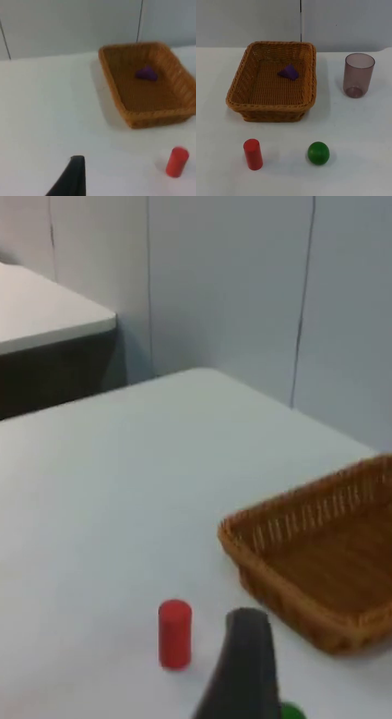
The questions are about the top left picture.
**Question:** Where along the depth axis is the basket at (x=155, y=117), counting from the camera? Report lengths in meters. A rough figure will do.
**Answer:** Around 0.52 m.

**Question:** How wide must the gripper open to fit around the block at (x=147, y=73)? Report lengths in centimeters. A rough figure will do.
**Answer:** Around 4 cm.

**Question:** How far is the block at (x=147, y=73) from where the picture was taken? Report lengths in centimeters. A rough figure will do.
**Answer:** Around 69 cm.

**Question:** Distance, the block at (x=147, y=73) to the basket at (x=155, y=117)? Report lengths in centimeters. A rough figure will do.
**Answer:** Around 20 cm.

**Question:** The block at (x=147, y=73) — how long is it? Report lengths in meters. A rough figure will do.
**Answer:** Around 0.05 m.

